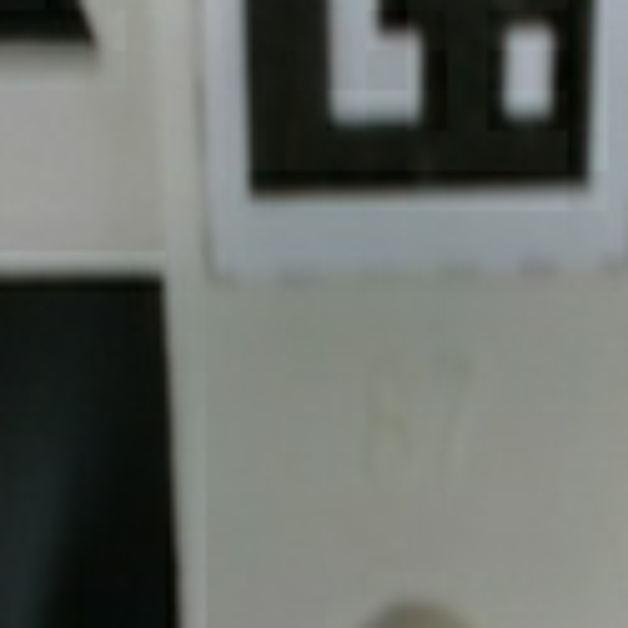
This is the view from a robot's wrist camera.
> What's the range from the camera to the surface at column 158, row 479, in m?
0.079 metres
> What's the range from the camera to the surface at column 208, row 233, in m?
0.048 metres
> Which is at less depth: the surface at column 82, row 615 or the surface at column 600, row 2?
The surface at column 600, row 2
> Tell me the distance from the camera to the surface at column 123, row 359. Use m.
0.078 metres
> i need the depth for the surface at column 208, row 585
Use m.
0.050 metres
